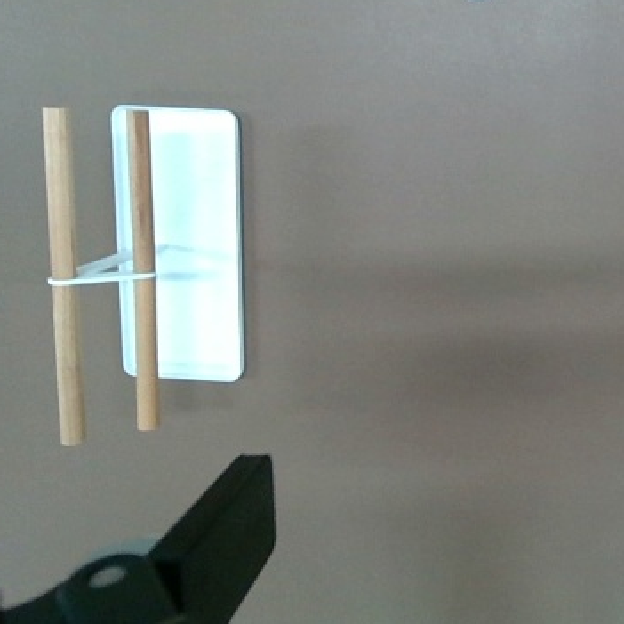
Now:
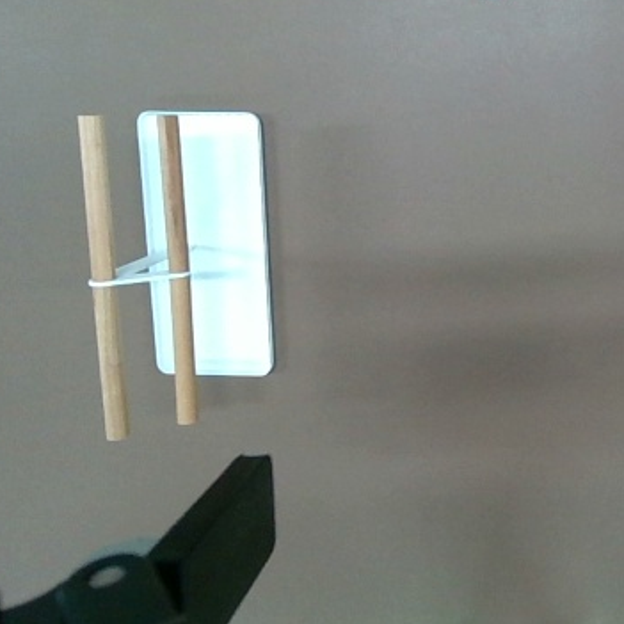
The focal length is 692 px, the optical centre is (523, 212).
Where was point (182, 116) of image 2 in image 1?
[154, 112]
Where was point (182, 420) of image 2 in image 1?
[142, 425]
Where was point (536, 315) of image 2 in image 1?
[514, 328]
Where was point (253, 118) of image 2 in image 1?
[230, 116]
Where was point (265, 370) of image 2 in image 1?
[235, 375]
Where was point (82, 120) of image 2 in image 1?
[47, 112]
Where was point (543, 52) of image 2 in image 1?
[530, 59]
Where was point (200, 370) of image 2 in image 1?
[164, 374]
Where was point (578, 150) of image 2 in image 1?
[563, 160]
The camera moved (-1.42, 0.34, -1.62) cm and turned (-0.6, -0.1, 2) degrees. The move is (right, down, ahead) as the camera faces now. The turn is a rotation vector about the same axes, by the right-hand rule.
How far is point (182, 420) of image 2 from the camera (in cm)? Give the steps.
In image 1: (142, 425)
Lens distortion: small
Without the rotation = (142, 425) rotated by (0.6, 0.1, -2) degrees = (152, 430)
Disparity in x = 152 - 182 = -30 px
Pixels from centre = 152 - 523 = -371 px
Depth = (focal length * move right - pixels from centre * move ahead) / disparity = (692 * (-1.42) - (-371) * (-1.62)) / (-30) = (-982.64 - 601.02) / (-30) = -1583.66 / (-30) = 52.8 cm
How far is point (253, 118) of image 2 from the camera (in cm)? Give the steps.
In image 1: (230, 116)
Lens distortion: small
Without the rotation = (230, 116) rotated by (0.6, 0.1, -2) degrees = (228, 119)
Disparity in x = 228 - 253 = -25 px
Pixels from centre = 228 - 523 = -295 px
Depth = (focal length * move right - pixels from centre * move ahead) / disparity = (692 * (-1.42) - (-295) * (-1.62)) / (-25) = (-982.64 - 477.9) / (-25) = -1460.54 / (-25) = 58.4 cm
